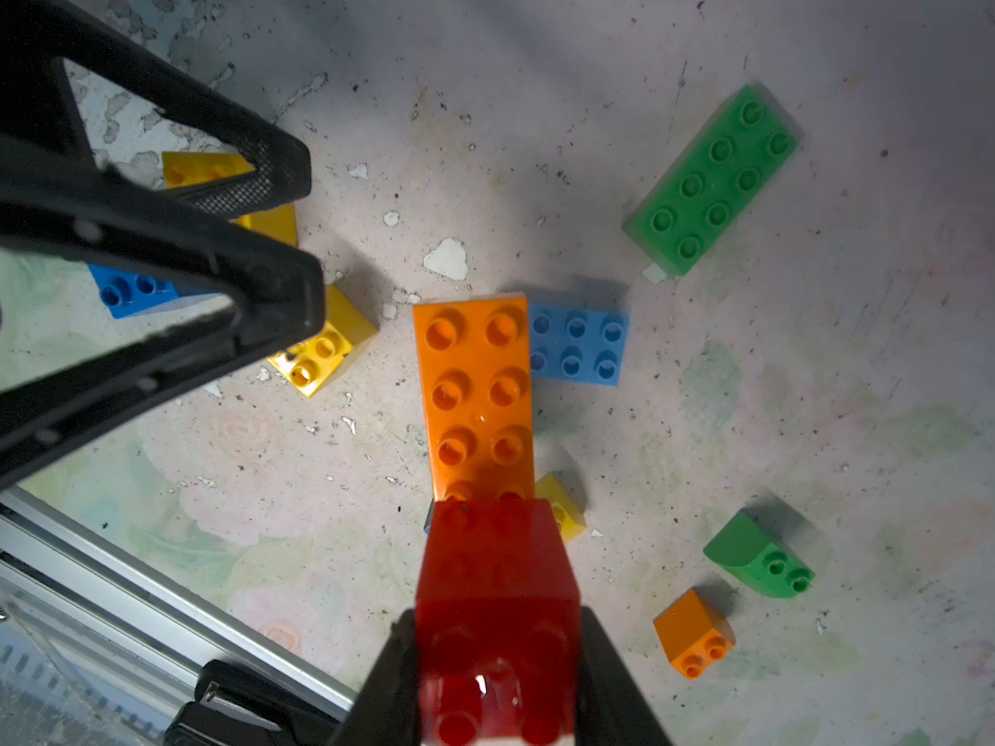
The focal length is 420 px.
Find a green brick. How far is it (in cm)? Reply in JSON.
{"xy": [744, 143], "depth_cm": 17.1}
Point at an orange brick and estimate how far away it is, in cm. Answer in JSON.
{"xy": [694, 630], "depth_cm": 23.2}
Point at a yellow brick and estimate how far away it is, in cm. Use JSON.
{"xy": [574, 516], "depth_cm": 21.6}
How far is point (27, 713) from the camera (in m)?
0.29
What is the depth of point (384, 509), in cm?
24.3
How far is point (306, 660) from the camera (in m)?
0.27
